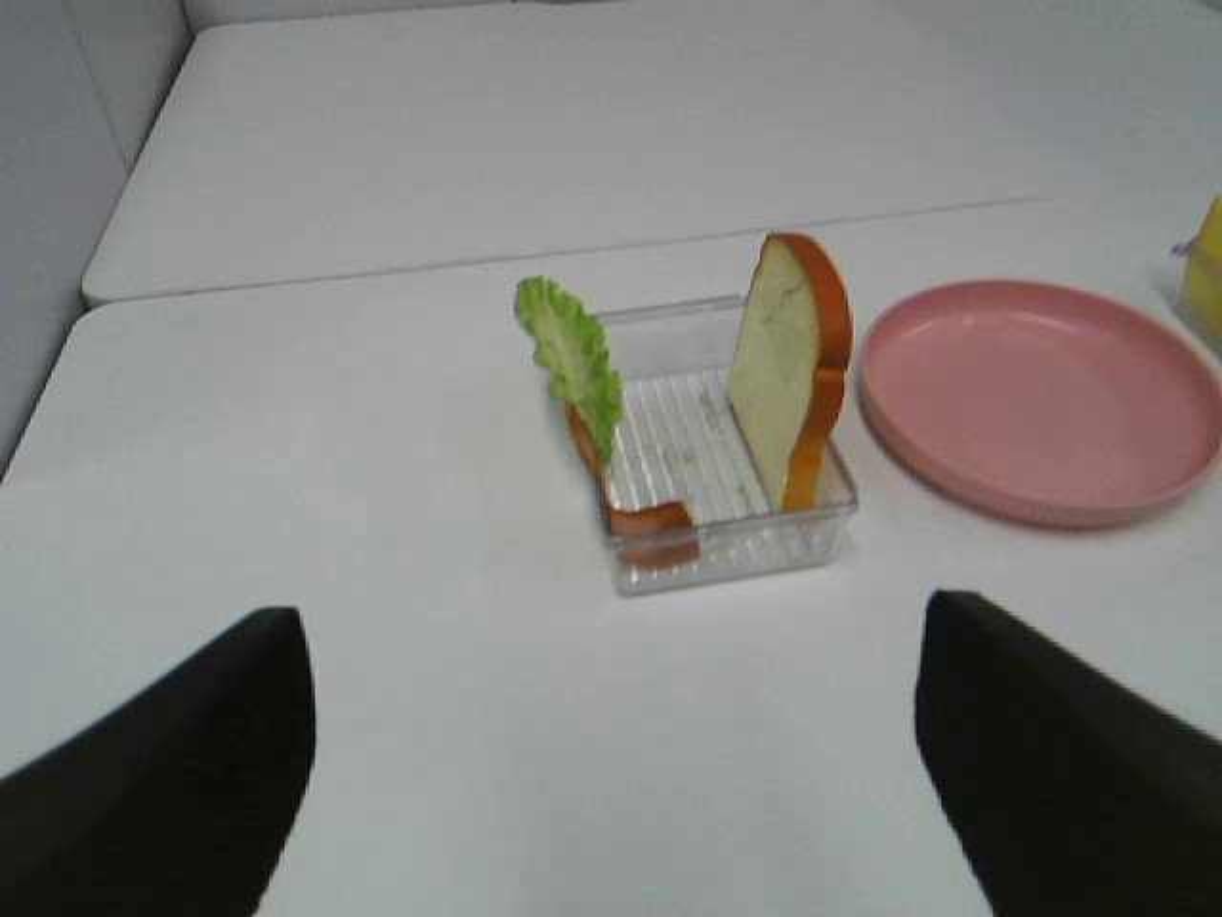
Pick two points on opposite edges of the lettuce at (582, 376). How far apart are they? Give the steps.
Physical size ≈ 11.1 cm
Endpoints: (541, 278), (613, 449)
Size in the image = √((613 - 541)² + (449 - 278)²) = 186 px
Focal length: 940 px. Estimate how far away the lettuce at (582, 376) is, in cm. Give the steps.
Distance from the camera = focal length × physical size / size in the image = 940 × 11.1 / 186 = 56.1 cm
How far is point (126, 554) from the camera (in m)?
0.520
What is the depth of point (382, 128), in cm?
92.2
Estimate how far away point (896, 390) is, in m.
0.604
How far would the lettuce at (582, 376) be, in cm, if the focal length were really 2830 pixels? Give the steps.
Distance from the camera = focal length × physical size / size in the image = 2830 × 11.1 / 186 = 168.9 cm
